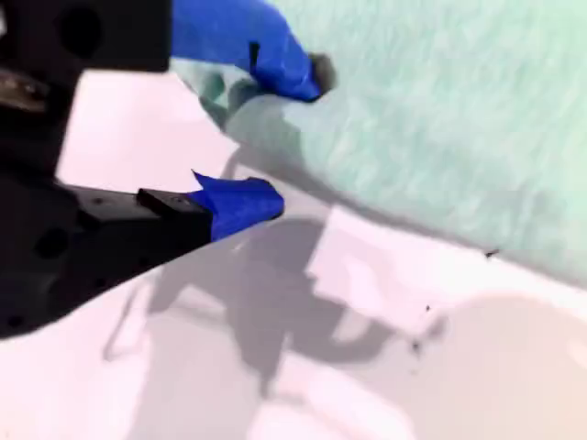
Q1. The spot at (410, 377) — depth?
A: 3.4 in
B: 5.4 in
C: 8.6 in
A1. A

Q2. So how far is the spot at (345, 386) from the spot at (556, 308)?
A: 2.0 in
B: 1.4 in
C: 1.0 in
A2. A

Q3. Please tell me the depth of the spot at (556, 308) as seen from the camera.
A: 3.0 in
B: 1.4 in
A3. A

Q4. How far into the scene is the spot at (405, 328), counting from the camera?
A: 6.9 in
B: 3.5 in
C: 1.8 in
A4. B

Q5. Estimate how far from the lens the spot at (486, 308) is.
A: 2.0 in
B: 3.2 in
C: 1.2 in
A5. B

